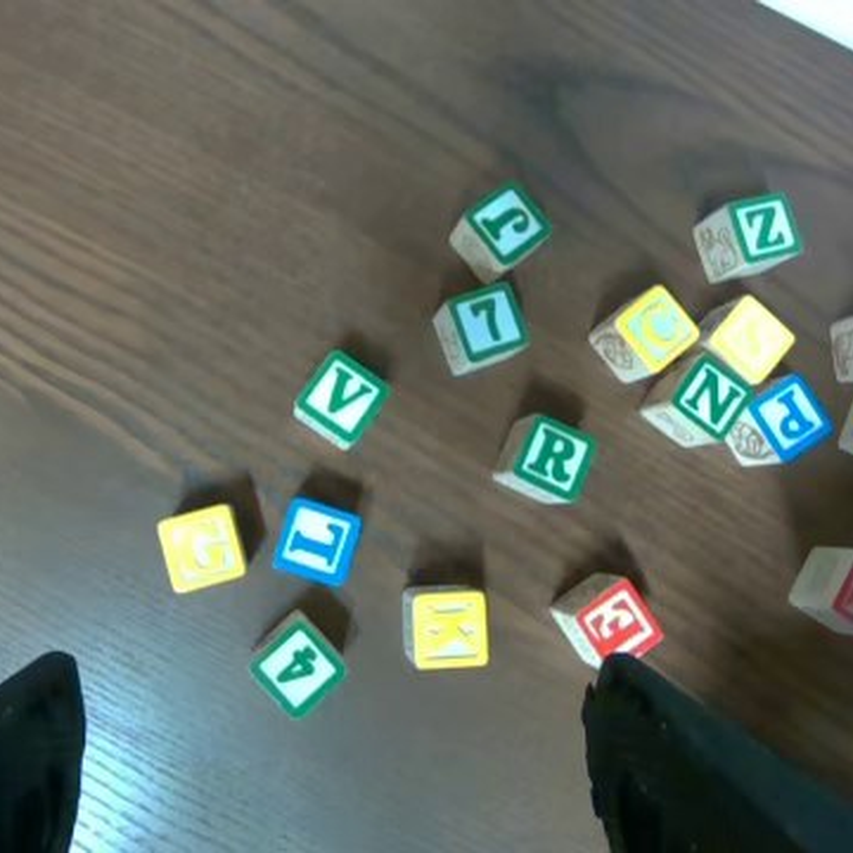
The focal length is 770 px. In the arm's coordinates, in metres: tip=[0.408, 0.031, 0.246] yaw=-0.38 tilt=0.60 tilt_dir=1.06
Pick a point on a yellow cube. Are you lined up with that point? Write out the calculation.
Yellow cube: pixel (200, 536)
Where the gripper would land if lowered vertically: (274, 578)
Offset right in the picture ≈ -0.032 m
Offset up in the picture ≈ 0.018 m
Picture right, in the arm's axes = (cos(yaw), sin(yaw)) = (cos(-0.38), sin(-0.38)) = (0.929, -0.371)
Picture up, in the arm's axes = (-sin(yaw), cos(yaw)) = (0.371, 0.929)
Move = offset right · picture right + offset up · picture up = -0.032 · (0.929, -0.371) + 0.018 · (0.371, 0.929) = (-0.023, 0.029) m
New position = tip + move = (0.408, 0.031) + (-0.023, 0.029) = (0.385, 0.060) m
Distance to move = √((-0.023)² + 0.029²) = 0.037 m
Lined up (within 0.02 m)? 0.037 ≥ 0.02, so no
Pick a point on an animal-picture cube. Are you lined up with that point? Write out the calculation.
Animal-picture cube: pixel (643, 340)
Where the gripper would land if lowered vertically: (274, 578)
Offset right in the picture ≈ 0.158 m
Offset up in the picture ≈ 0.106 m
Picture right, in the arm's axes = (cos(yaw), sin(yaw)) = (cos(-0.38), sin(-0.38)) = (0.929, -0.371)
Picture up, in the arm's axes = (-sin(yaw), cos(yaw)) = (0.371, 0.929)
Move = offset right · picture right + offset up · picture up = 0.158 · (0.929, -0.371) + 0.106 · (0.371, 0.929) = (0.186, 0.040) m
New position = tip + move = (0.408, 0.031) + (0.186, 0.040) = (0.594, 0.071) m
Distance to move = √(0.186² + 0.040²) = 0.190 m
Lined up (within 0.02 m)? 0.190 ≥ 0.02, so no
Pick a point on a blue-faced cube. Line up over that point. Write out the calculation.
Blue-faced cube: pixel (321, 529)
Where the gripper would land if lowered vertically: (274, 578)
Offset right in the picture ≈ 0.018 m
Offset up in the picture ≈ 0.022 m
Picture right, in the arm's axes = (cos(yaw), sin(yaw)) = (cos(-0.38), sin(-0.38)) = (0.929, -0.371)
Picture up, in the arm's axes = (-sin(yaw), cos(yaw)) = (0.371, 0.929)
Move = offset right · picture right + offset up · picture up = 0.018 · (0.929, -0.371) + 0.022 · (0.371, 0.929) = (0.025, 0.014) m
New position = tip + move = (0.408, 0.031) + (0.025, 0.014) = (0.433, 0.045) m
Distance to move = √(0.025² + 0.014²) = 0.029 m
Lined up already (within 0.02 m)? 0.029 ≥ 0.02, so no
